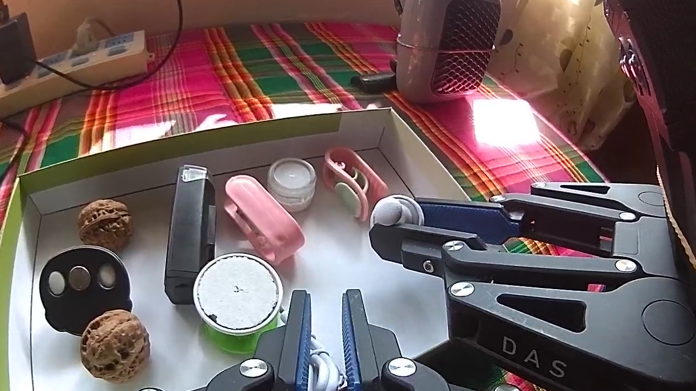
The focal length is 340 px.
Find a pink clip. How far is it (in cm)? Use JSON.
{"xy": [263, 218], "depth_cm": 15.8}
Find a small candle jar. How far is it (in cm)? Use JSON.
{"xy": [292, 182], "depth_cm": 18.4}
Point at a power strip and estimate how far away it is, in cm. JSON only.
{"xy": [63, 69], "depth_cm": 24.4}
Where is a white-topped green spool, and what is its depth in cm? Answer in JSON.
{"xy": [238, 293], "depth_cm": 12.3}
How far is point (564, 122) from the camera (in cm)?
62.6
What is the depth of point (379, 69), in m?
0.354
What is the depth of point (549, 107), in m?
0.604
